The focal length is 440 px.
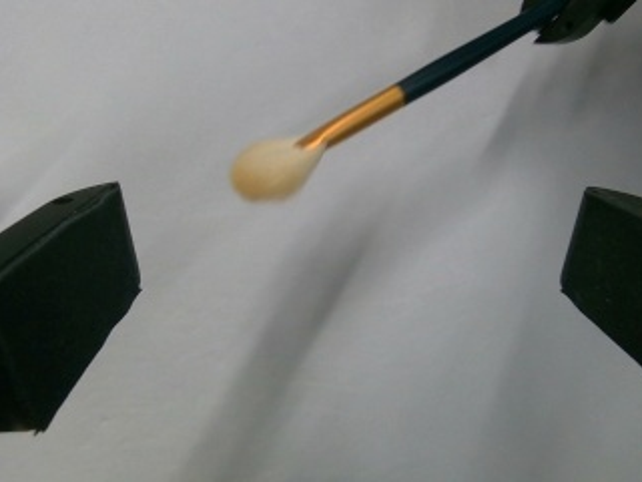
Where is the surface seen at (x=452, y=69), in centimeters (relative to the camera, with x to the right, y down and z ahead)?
(4.2, -5.5, 13.8)

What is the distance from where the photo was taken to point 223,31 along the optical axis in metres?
0.218

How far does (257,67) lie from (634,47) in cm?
18.9

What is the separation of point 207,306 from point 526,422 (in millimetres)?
127

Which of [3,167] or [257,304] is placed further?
[3,167]

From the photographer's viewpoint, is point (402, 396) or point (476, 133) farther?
point (476, 133)

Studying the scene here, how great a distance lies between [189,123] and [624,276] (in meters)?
0.179

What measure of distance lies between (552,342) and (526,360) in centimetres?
1.3

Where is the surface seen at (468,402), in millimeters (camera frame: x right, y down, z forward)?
(54, 59, 159)

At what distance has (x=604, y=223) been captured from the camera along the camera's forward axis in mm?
77

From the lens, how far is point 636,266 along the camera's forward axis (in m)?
0.072

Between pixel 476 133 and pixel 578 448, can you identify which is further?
pixel 476 133

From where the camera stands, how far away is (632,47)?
216 mm

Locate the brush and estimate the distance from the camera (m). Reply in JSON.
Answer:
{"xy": [352, 121], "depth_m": 0.130}

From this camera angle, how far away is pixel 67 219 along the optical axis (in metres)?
0.070

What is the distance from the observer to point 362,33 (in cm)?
21.7

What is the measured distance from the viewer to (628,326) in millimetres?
74

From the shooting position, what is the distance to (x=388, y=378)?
16.2cm
